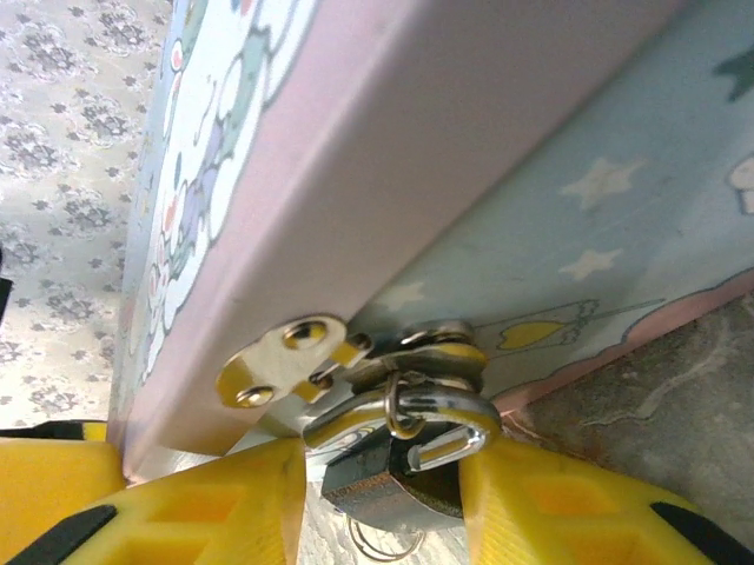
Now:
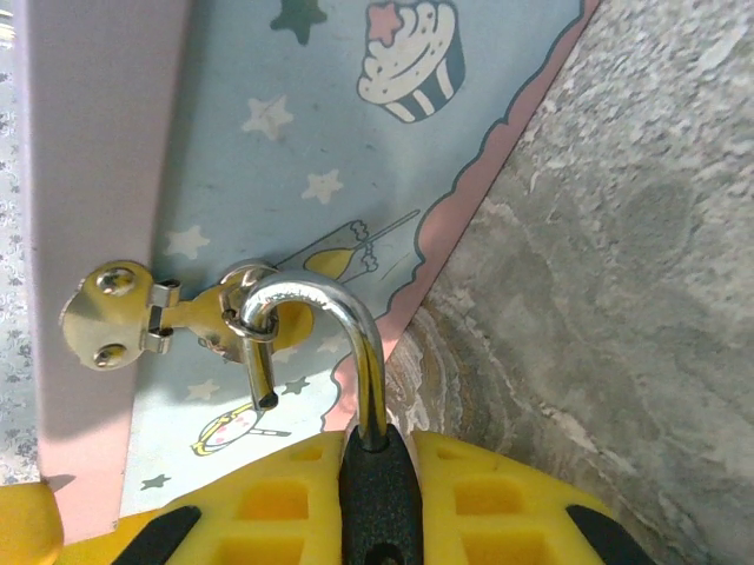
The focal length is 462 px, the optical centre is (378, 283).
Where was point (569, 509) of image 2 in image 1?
on the gripper
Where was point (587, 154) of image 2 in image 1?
out of view
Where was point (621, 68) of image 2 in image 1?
out of view
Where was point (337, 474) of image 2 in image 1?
on the gripper
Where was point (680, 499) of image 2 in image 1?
out of view
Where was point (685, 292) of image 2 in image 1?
out of view
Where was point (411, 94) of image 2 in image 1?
out of view
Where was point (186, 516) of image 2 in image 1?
on the gripper
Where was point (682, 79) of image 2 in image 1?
out of view
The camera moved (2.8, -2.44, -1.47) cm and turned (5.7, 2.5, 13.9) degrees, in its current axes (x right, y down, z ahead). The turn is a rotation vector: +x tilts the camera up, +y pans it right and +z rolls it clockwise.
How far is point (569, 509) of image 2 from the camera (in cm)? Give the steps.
Match in image 1: it moves with the camera, so can't triangulate
Estimated depth ≈ 6.2 cm
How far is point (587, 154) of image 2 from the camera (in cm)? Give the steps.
Match in image 1: out of view, so can't triangulate
Estimated depth ≈ 7.5 cm
